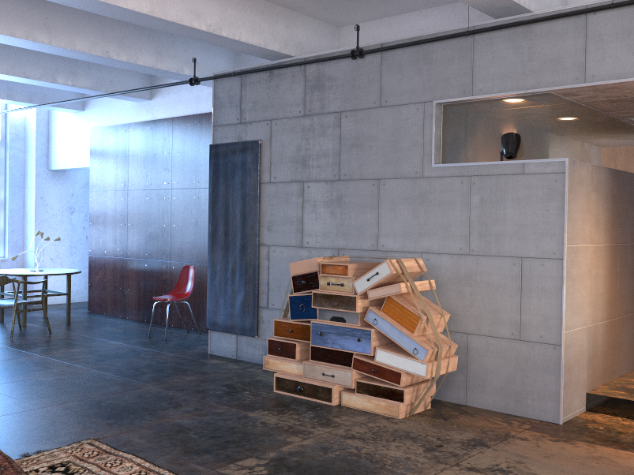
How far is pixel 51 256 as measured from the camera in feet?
43.4

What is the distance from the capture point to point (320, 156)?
7275 mm

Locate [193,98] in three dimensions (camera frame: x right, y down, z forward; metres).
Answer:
(-1.80, -2.04, 10.31)

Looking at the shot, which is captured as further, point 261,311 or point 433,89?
point 261,311

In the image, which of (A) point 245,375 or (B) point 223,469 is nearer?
(B) point 223,469

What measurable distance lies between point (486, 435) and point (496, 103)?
2.81 metres

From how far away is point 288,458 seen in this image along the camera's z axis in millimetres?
4709

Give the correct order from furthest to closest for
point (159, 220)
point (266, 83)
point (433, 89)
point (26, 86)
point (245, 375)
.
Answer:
point (26, 86)
point (159, 220)
point (266, 83)
point (245, 375)
point (433, 89)

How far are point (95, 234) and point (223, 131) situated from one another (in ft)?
15.4

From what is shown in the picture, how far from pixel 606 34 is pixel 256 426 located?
4071 millimetres

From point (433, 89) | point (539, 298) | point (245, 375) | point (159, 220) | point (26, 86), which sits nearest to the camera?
point (539, 298)

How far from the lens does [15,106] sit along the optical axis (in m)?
13.1

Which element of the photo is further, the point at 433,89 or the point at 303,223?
the point at 303,223

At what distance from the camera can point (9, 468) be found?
14.4 ft

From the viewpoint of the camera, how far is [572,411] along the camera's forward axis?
573cm

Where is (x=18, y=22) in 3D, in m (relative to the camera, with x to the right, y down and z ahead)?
(-3.11, -2.24, 7.42)

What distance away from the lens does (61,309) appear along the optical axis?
492 inches

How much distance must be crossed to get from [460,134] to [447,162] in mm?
286

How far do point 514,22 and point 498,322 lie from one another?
2515mm

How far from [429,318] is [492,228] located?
979 millimetres

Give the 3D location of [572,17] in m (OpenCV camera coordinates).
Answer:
(2.04, -1.75, 5.48)

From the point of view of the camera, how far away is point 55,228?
13.3 meters

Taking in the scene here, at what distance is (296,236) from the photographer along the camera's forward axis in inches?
295
